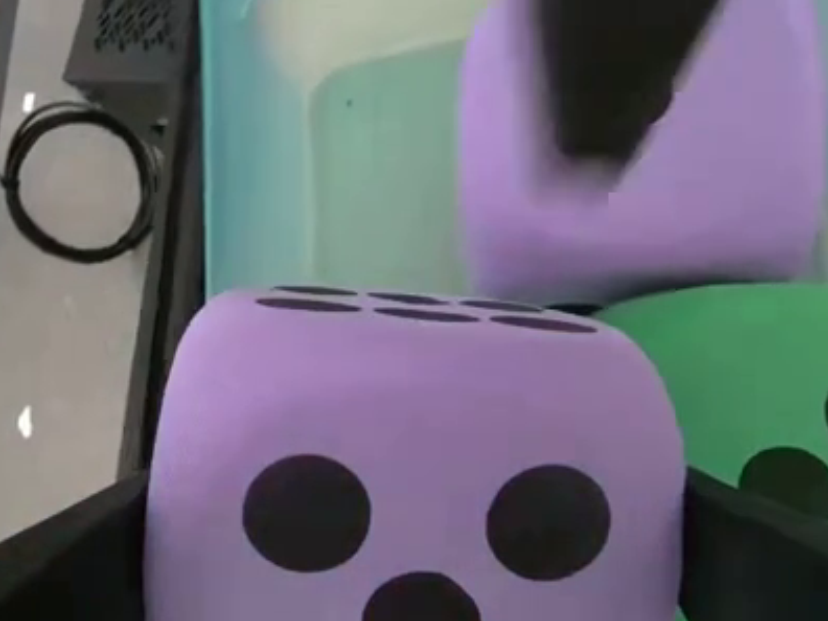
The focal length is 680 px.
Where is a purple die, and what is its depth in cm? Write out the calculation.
Location: (417, 473)
Edge pixels: (149, 515), (680, 515)
Size in pixels = 680 − 149 = 531 px
True size ≈ 7.2 cm
Depth = focal length × true size / size in pixels = 680 × 7.2 / 531 = 9.2 cm
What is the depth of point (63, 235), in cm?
127.2
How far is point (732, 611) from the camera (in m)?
0.087
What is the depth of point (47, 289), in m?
1.346
